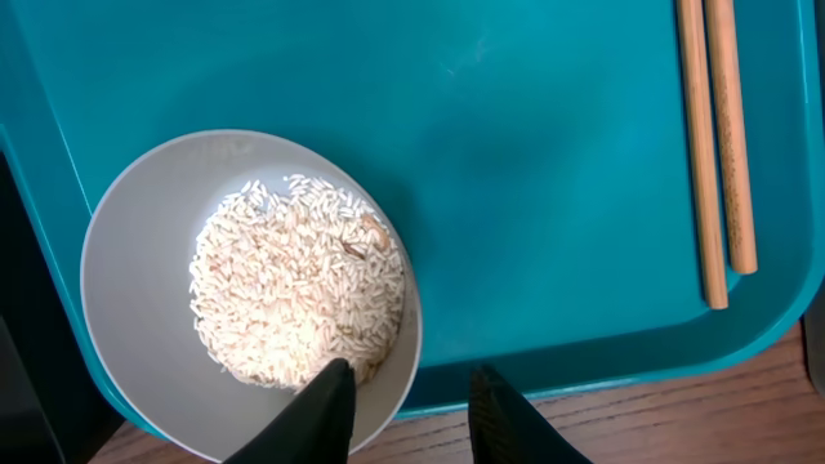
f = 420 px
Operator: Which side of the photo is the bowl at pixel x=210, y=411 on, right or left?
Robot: left
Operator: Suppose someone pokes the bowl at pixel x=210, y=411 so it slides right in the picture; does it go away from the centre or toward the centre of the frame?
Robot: toward the centre
